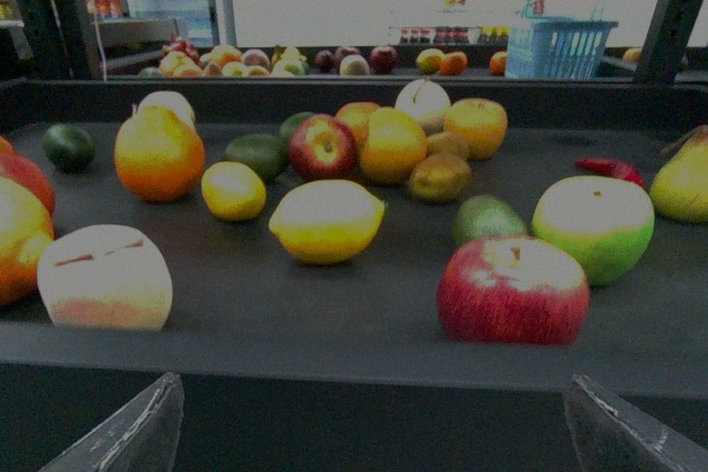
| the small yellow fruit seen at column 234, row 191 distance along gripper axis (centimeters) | 34.9 |
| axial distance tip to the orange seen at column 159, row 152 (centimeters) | 40.5 |
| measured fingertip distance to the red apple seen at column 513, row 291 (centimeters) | 15.8 |
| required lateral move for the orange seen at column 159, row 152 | left |
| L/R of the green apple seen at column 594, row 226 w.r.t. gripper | right |
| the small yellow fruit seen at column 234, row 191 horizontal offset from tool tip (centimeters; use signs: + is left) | 10.1 |
